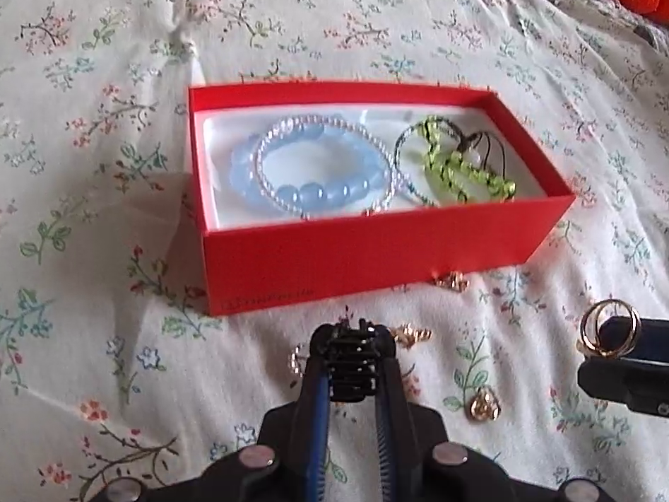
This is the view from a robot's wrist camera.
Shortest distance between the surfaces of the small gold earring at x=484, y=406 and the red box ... 0.057 m
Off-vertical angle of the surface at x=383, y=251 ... 5°
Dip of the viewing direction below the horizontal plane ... 54°
